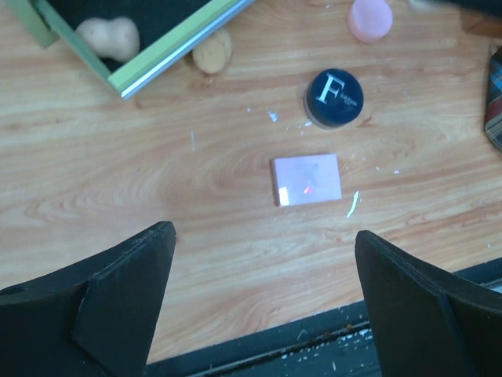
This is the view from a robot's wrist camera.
gripper approach offset of the navy compact located at x=333, y=97	0.237 m
side offset from the jaws to the navy compact located at x=333, y=97	Right: 0.071 m
